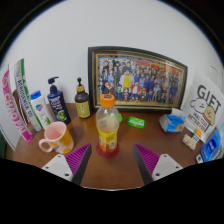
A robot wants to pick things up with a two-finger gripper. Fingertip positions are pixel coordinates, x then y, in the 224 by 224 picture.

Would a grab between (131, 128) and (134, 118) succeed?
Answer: Yes

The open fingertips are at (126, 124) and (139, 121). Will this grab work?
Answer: No

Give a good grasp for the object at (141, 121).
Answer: [[126, 123], [144, 127]]

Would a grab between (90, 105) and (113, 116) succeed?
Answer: No

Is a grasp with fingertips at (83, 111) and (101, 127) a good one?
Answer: No

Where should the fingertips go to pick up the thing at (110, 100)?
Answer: [[93, 111], [122, 107]]

